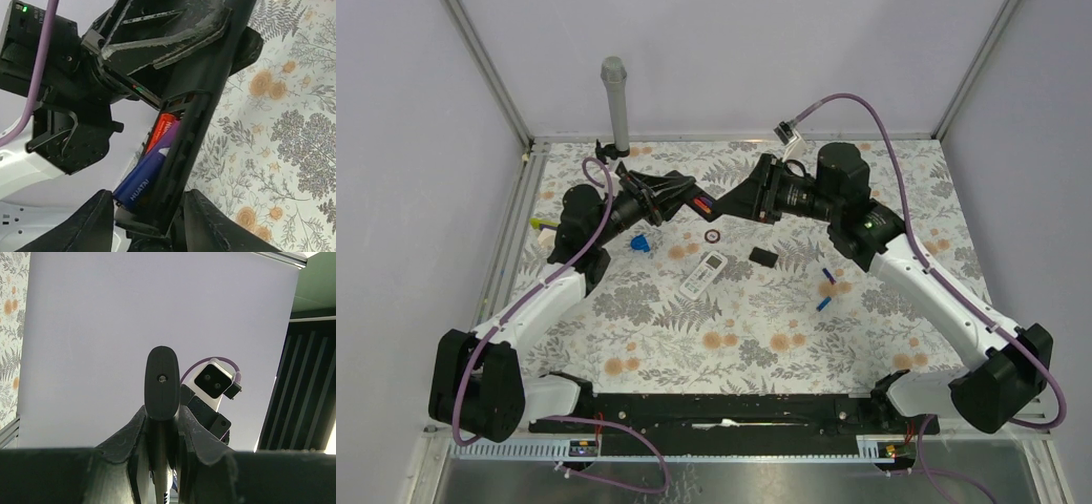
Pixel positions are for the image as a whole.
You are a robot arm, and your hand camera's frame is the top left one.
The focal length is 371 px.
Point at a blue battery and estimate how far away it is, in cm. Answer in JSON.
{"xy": [148, 176], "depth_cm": 15.1}
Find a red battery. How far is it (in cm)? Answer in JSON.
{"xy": [162, 130], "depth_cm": 16.7}
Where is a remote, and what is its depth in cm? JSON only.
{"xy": [209, 107], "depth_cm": 15.3}
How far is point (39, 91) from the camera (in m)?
0.30
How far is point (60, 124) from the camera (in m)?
0.33
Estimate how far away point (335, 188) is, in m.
0.45
